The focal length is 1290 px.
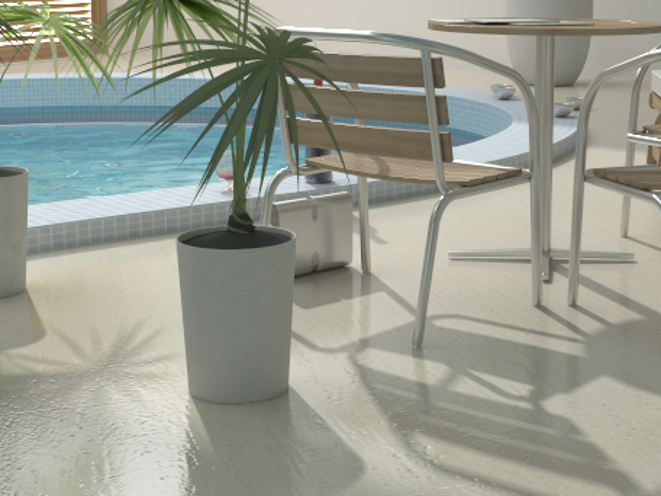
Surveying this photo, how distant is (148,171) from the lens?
7.20 m

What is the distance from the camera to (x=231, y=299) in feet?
8.58

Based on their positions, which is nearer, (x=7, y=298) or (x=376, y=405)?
(x=376, y=405)

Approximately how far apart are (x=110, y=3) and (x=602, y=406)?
34.7ft

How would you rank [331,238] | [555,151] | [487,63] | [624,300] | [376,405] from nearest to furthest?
[376,405] < [487,63] < [624,300] < [331,238] < [555,151]

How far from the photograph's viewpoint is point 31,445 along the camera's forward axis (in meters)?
2.48

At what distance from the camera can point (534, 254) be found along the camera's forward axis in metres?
3.33

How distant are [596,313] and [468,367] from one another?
1.86 feet

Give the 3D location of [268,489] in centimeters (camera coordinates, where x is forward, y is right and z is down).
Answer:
(225, -10, 41)

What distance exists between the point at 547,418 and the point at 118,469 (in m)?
0.83

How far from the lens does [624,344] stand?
303 cm

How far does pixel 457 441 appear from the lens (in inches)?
96.2

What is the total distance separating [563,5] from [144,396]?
698cm

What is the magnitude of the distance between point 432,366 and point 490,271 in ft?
2.98

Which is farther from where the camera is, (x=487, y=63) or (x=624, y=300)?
(x=624, y=300)

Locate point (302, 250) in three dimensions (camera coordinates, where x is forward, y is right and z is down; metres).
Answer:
(3.69, -0.08, 0.00)

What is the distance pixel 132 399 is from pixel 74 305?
2.62 feet

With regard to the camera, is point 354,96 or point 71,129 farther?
point 71,129

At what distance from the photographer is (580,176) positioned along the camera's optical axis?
10.7 feet

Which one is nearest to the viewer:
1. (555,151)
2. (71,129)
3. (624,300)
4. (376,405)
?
(376,405)

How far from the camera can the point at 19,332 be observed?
3.21 meters

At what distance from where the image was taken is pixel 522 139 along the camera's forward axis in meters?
5.93

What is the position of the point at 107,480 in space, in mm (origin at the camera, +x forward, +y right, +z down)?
(2306, -382, 400)
